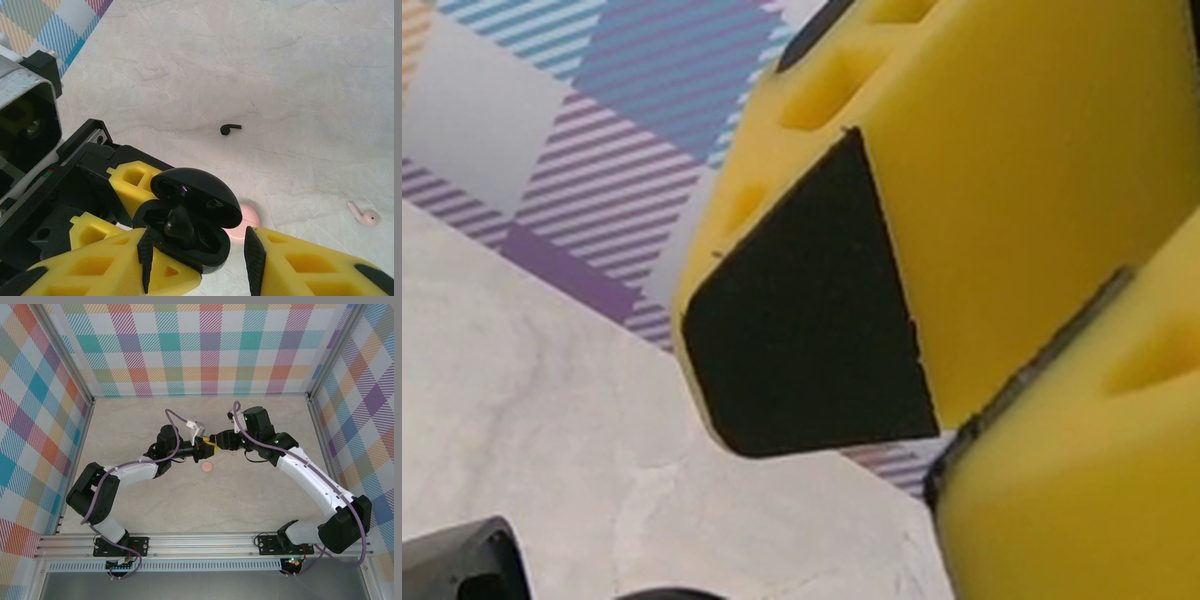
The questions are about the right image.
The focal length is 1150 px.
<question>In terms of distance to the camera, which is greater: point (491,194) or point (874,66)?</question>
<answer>point (491,194)</answer>
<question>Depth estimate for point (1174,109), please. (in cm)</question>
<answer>11.1</answer>
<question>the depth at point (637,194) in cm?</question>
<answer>67.0</answer>
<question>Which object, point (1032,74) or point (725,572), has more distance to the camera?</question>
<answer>point (725,572)</answer>
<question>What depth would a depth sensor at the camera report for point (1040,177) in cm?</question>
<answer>10.6</answer>
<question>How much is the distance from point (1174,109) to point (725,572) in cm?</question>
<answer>39.3</answer>
